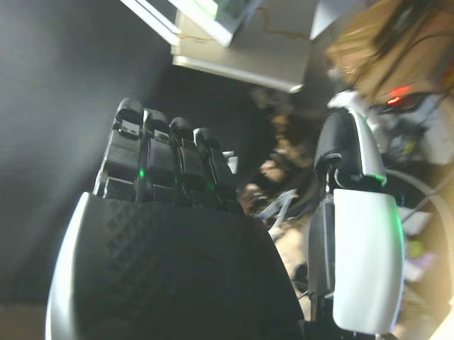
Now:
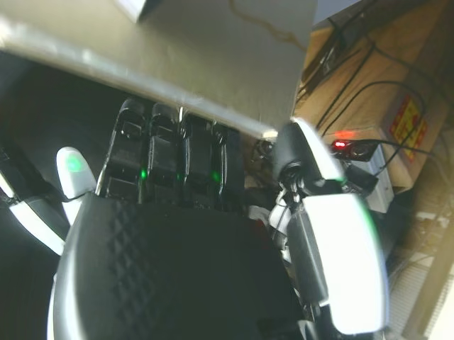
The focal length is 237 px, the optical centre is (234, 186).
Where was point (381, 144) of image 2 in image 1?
[430, 95]
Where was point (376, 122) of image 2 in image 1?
[425, 75]
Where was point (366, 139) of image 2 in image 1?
[417, 92]
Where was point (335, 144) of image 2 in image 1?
[388, 102]
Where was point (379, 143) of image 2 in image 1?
[428, 94]
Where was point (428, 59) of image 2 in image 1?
out of view
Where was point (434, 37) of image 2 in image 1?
out of view
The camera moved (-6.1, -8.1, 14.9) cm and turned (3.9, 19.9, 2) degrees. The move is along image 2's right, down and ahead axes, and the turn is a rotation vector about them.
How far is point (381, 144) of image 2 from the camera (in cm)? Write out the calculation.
Match in image 1: (430, 95)
Lens distortion: too large to triangulate
Estimated depth ≈ 42.1 cm
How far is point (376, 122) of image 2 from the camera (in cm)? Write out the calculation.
Match in image 1: (425, 75)
Lens distortion: too large to triangulate
Estimated depth ≈ 41.5 cm
